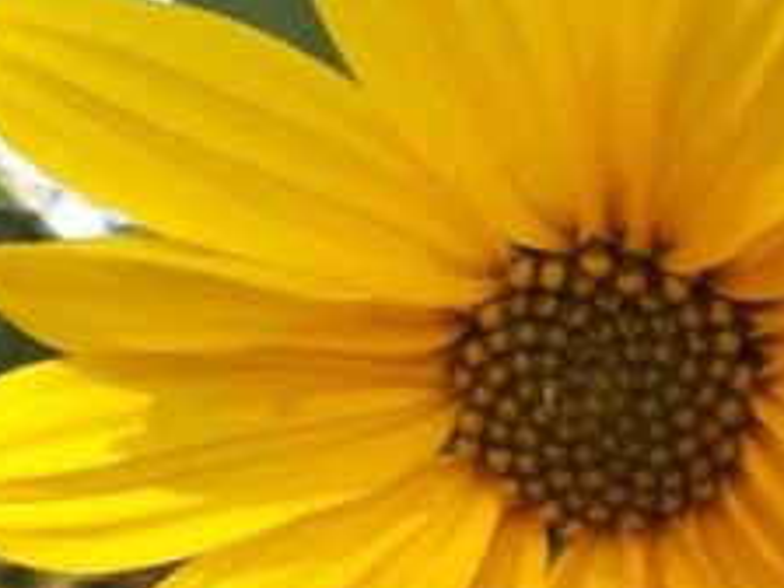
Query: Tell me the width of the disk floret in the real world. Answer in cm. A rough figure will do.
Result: 2
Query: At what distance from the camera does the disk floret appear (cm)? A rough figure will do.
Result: 23
